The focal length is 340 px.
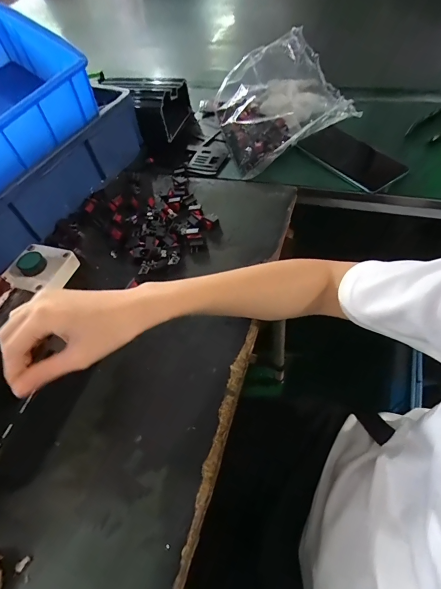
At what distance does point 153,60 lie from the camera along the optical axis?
1.311 m

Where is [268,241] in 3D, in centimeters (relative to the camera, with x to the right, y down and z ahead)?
(6.3, -7.0, 44.6)

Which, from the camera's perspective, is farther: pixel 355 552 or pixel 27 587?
pixel 355 552

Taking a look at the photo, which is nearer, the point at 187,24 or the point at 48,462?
the point at 48,462

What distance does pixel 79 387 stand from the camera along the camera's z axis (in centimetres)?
35.2

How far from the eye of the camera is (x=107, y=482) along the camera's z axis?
30.1 cm

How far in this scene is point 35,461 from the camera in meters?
0.314

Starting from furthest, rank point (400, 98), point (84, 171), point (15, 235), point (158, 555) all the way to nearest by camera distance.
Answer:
point (400, 98) > point (84, 171) > point (15, 235) > point (158, 555)

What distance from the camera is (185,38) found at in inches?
44.93

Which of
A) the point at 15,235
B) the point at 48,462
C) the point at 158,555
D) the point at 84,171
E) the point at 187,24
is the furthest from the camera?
the point at 187,24

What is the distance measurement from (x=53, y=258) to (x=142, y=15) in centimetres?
125.8

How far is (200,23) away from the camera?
1049 mm

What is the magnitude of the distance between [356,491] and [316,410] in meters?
0.150

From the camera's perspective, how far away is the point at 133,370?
36.3 cm

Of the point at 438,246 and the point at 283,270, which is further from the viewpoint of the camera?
the point at 438,246

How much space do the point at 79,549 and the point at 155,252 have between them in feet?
1.017

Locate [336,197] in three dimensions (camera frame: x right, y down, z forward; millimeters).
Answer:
(170, -142, 493)

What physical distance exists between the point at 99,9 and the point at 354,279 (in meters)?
1.562

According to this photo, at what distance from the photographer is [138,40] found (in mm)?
1286

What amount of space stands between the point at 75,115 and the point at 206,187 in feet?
0.658

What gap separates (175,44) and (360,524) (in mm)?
1434

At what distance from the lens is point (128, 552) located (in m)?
0.270

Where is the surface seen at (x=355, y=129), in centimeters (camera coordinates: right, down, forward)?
(21.0, -25.7, 52.5)
